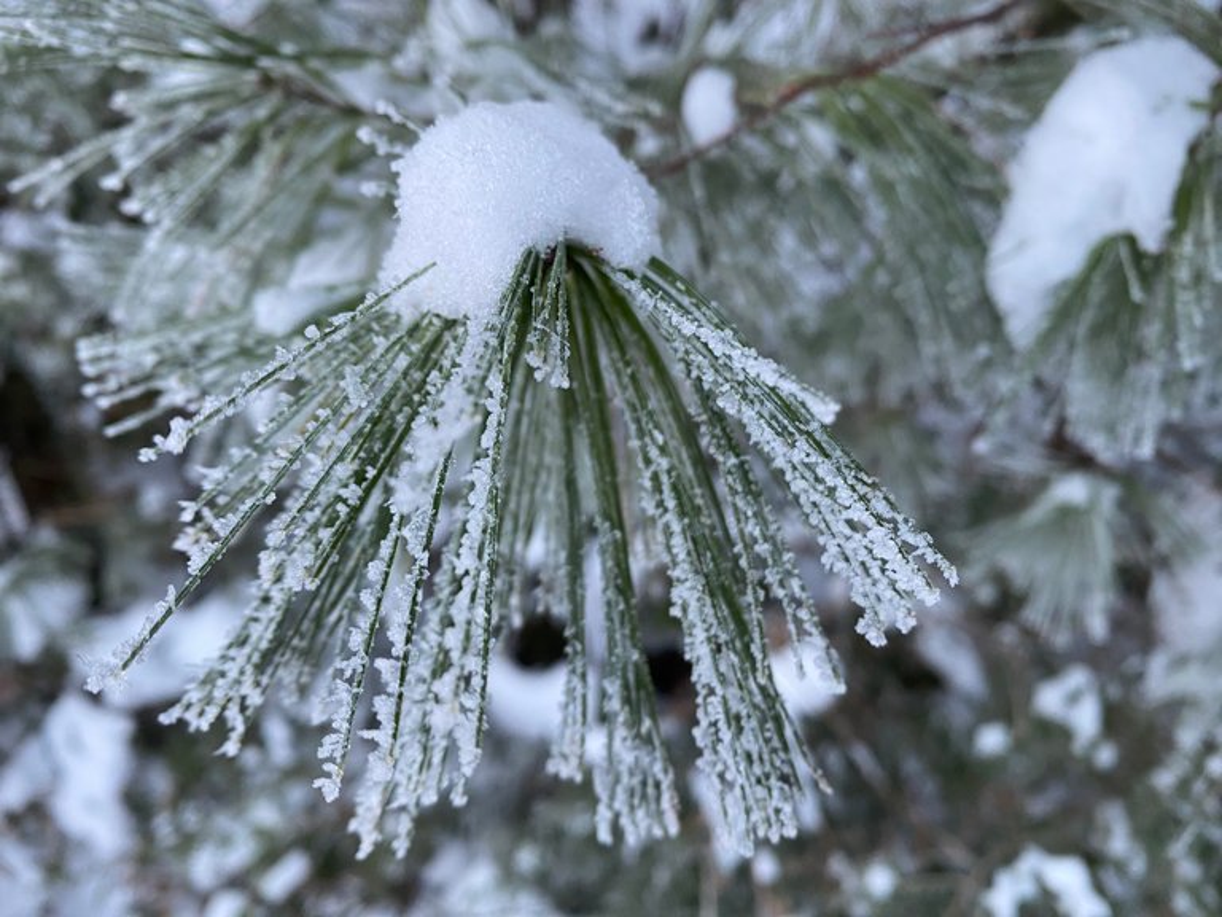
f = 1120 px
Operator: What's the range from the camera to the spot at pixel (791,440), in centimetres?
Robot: 12.5
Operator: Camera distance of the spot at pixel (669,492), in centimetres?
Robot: 13.8
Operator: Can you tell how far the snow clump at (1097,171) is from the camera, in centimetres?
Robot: 19.7
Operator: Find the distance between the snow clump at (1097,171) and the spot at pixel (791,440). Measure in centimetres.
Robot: 10.9
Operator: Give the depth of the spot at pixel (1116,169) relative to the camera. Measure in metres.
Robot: 0.194
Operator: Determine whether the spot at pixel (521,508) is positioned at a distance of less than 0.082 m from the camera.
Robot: no
